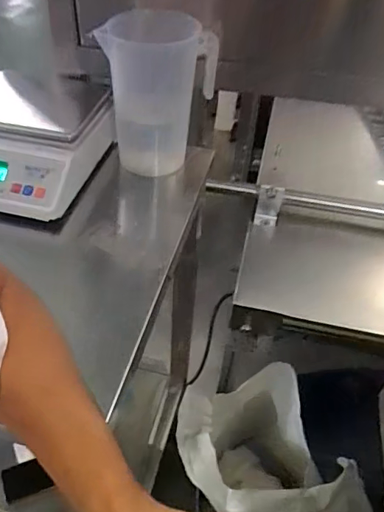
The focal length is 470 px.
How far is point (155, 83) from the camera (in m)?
0.577
